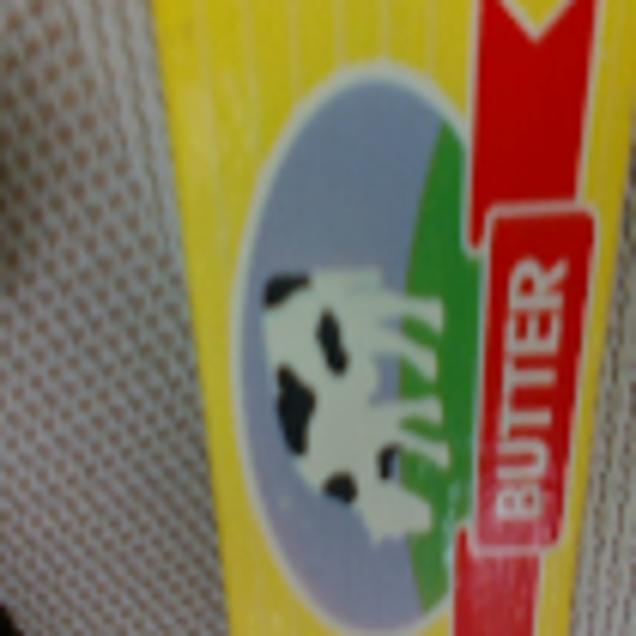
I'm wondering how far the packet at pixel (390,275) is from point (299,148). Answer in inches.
0.5
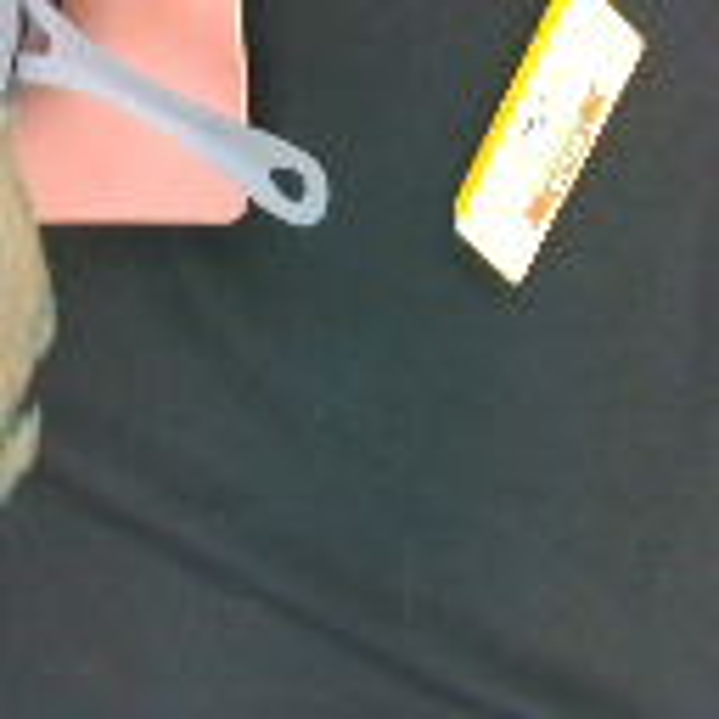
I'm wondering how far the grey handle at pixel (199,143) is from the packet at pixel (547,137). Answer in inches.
5.5
